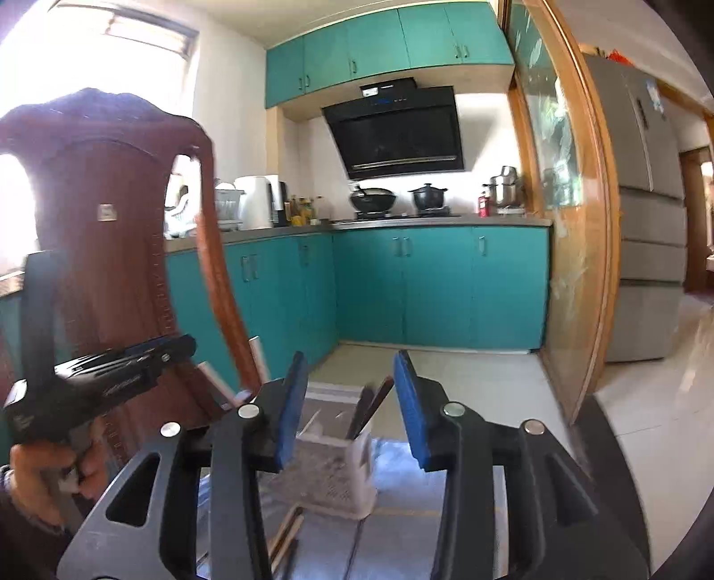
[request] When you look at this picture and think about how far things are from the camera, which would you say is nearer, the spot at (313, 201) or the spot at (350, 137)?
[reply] Should be the spot at (350, 137).
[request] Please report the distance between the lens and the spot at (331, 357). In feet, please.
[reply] About 5 feet from the camera.
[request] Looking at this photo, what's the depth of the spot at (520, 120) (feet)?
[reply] The camera is 5 feet from the spot at (520, 120).
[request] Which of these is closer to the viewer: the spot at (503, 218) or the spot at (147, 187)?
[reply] The spot at (147, 187), it seems.
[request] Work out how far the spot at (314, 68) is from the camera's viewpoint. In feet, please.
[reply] I'd say 5 feet.
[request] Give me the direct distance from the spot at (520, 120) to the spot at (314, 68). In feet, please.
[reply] 5 feet
